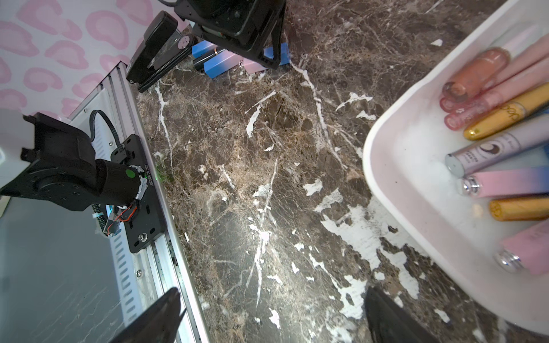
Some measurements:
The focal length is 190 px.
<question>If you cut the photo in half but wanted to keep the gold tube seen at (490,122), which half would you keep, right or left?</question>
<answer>right</answer>
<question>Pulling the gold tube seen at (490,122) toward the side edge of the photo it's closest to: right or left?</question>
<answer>right</answer>
